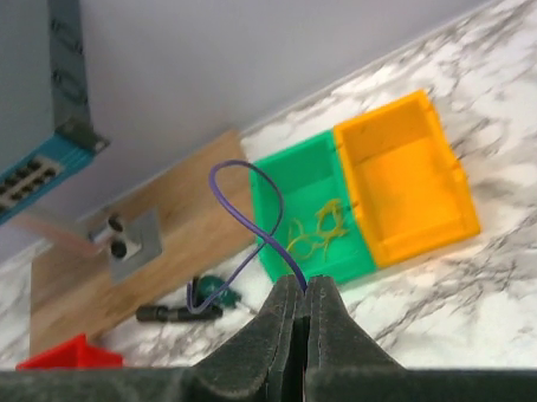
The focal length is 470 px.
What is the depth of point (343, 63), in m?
0.718
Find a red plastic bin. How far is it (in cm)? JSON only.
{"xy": [72, 354], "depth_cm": 60.6}
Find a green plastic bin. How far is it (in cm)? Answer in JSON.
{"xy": [306, 170], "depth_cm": 62.7}
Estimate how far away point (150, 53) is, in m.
0.634
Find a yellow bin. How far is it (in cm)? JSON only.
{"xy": [409, 192], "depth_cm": 58.1}
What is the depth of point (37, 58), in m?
0.434
